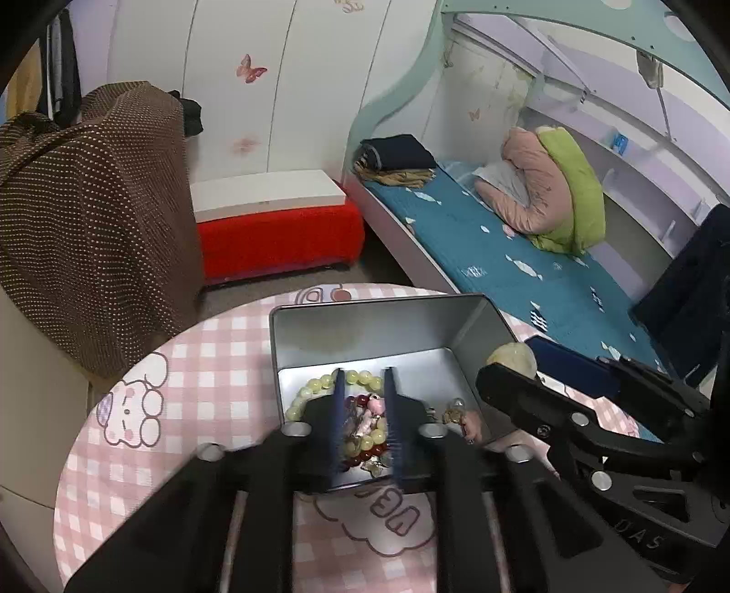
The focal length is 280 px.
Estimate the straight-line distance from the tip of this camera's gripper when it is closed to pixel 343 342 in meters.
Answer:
0.052

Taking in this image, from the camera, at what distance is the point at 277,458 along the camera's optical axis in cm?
6.5

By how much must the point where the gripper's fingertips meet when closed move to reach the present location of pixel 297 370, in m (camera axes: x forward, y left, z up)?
(0.059, 0.049, -0.010)

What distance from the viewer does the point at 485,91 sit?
1175mm

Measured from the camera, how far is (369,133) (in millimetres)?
1175

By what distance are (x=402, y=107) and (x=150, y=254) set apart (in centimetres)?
127.3

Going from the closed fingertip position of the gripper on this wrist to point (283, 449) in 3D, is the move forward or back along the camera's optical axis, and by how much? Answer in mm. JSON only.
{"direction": "back", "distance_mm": 62}

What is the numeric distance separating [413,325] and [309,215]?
3.103ft

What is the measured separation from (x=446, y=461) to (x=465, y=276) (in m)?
0.795

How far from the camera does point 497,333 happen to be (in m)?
0.175

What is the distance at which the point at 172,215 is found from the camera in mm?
599

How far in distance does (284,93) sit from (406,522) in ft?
4.345

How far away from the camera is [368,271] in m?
1.388

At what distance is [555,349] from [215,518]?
0.524 feet

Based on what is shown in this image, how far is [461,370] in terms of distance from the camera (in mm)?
215

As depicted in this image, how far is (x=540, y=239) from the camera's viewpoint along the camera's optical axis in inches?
43.27

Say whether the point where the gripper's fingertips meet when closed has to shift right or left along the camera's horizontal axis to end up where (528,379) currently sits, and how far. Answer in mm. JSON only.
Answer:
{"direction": "right", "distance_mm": 62}

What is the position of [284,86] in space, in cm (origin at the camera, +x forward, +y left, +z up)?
(87.2, 34.1, 90.7)

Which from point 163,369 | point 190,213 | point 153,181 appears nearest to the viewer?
point 163,369

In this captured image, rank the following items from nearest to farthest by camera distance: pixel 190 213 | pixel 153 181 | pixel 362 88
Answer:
pixel 153 181, pixel 190 213, pixel 362 88

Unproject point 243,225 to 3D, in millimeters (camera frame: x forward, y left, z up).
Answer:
(920, 444, 287)

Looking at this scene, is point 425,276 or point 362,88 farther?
point 362,88

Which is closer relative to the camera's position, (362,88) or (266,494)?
(266,494)

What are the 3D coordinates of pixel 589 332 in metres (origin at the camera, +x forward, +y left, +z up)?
(0.772, -0.790, -0.095)

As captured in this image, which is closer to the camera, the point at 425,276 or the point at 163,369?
the point at 163,369

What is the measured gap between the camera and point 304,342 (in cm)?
16.8

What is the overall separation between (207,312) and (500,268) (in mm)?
1124
